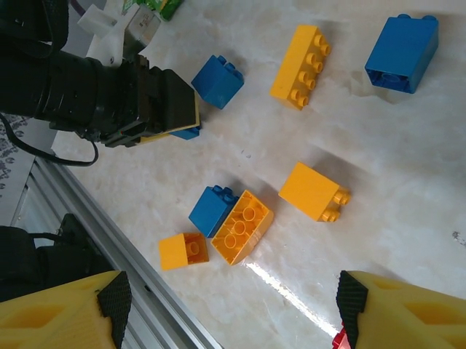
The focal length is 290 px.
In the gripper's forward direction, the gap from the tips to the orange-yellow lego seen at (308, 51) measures 0.19 meters.
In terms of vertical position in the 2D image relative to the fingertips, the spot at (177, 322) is further down.
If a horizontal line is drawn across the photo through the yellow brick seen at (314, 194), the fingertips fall below it.
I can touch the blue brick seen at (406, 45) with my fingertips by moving 0.12 meters to the right, 0.07 meters up and 0.14 meters forward.
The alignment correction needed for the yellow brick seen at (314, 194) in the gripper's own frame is 0.06 meters to the right and 0.03 meters down.
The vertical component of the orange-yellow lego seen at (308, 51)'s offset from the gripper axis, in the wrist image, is 0.06 meters up.
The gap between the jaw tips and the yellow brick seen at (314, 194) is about 0.14 meters.
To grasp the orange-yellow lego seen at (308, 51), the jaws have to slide right.
